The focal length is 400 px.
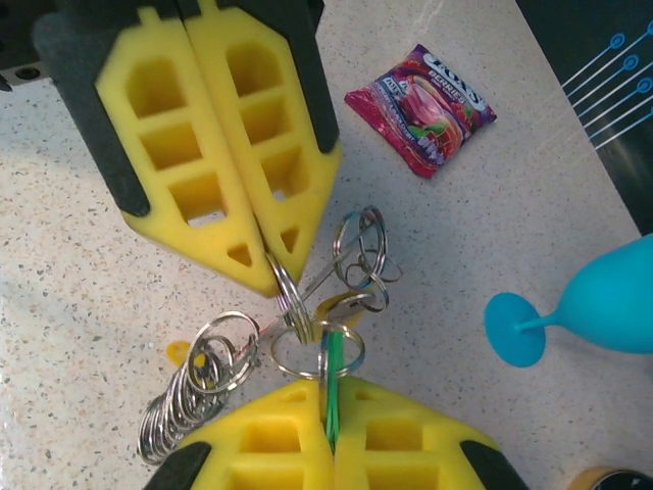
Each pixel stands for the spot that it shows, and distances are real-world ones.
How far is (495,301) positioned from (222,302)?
0.877 ft

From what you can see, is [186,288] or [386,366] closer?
[186,288]

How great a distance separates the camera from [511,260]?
0.433 meters

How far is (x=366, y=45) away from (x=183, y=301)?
1.231 ft

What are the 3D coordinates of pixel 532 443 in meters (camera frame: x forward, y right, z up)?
(0.359, 0.185, -0.177)

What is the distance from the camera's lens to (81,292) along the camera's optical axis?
0.932 ft

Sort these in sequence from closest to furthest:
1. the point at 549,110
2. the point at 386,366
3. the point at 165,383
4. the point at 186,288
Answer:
the point at 165,383, the point at 186,288, the point at 386,366, the point at 549,110

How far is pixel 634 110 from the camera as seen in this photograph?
0.518 m

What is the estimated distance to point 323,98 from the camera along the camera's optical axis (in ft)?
0.299

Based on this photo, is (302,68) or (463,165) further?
(463,165)

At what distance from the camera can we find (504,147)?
1.637 feet

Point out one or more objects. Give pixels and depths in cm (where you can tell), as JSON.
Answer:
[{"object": "keyring", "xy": [291, 304]}, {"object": "green key", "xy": [330, 383], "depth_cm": 7.4}]

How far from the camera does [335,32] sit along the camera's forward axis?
47.6 centimetres

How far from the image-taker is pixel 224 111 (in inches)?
3.30

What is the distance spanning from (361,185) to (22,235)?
285mm

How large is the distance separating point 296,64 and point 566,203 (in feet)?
1.687

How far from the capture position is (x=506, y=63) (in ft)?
1.876

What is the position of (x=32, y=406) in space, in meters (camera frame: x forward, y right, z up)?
(0.251, -0.188, -0.100)
